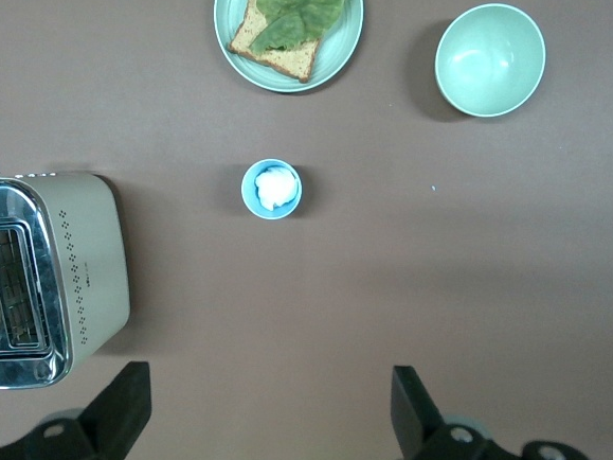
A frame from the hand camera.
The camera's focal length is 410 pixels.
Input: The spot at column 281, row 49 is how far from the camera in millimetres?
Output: 544 mm
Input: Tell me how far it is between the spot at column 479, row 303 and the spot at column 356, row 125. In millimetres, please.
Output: 324 mm
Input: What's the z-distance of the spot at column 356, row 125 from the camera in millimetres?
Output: 585 mm
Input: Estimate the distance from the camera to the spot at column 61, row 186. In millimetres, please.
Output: 501 mm
